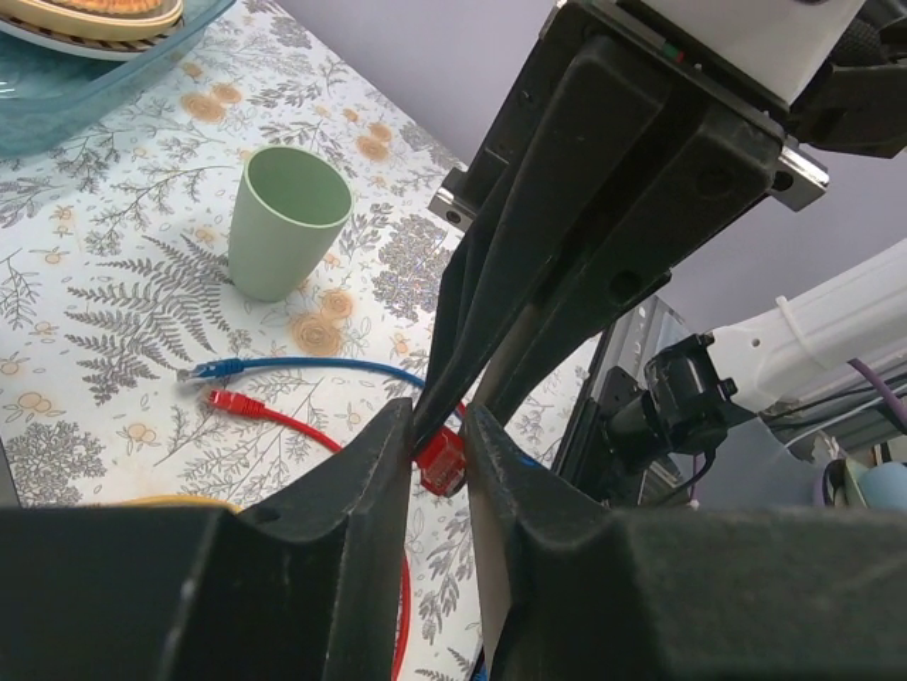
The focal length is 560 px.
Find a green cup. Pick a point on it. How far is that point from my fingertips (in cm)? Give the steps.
Where the fingertips would meet: at (437, 413), depth ≈ 14.9 cm
Green cup: at (294, 202), depth ≈ 42.8 cm
Ahead = object depth − fingertip depth = 42.8 − 14.9 = 27.9 cm
Right of the fingertips ≈ -11.3 cm
Down from the fingertips ≈ -12.9 cm
Straight-line distance = √(ahead² + right² + down²) = √(27.9² + (-11.3)² + (-12.9)²) = 32.7 cm
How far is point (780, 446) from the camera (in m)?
0.735
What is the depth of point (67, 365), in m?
0.345
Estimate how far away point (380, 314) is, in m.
0.503
